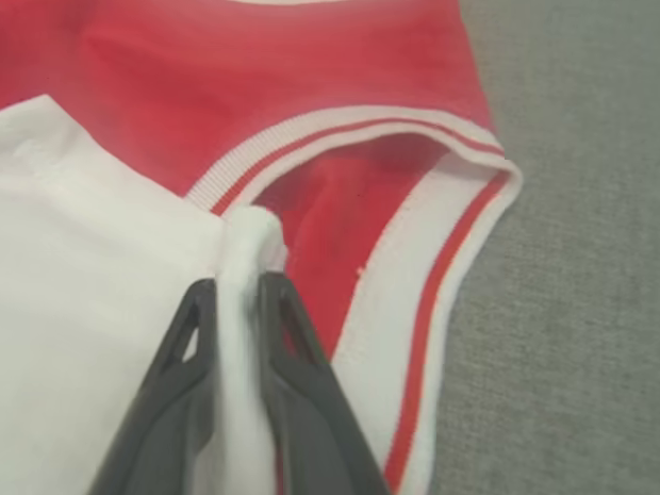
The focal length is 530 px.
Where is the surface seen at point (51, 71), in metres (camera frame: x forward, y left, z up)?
(0.117, 0.068, 0.043)

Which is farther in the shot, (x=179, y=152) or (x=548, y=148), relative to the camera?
(x=548, y=148)

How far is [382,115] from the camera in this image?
0.128 metres

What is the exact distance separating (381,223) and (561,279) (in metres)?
0.045

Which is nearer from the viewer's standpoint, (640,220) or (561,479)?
(561,479)

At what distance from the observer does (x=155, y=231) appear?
110 mm

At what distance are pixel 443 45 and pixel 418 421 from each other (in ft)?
0.314

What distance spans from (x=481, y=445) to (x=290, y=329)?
0.185ft

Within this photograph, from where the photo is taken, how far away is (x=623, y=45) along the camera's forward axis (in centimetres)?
18.3

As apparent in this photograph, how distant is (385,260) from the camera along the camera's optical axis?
12.3 centimetres

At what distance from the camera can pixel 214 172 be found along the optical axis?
0.117 m

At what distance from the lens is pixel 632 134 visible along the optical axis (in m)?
0.162

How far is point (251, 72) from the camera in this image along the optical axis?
0.129 metres

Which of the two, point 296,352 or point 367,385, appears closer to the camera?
point 296,352

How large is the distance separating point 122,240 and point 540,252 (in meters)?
0.100

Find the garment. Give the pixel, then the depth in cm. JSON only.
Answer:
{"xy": [147, 44], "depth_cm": 12.5}

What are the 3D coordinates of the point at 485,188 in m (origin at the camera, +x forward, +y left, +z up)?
(0.142, -0.038, 0.015)

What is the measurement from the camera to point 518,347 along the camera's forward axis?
5.06 inches
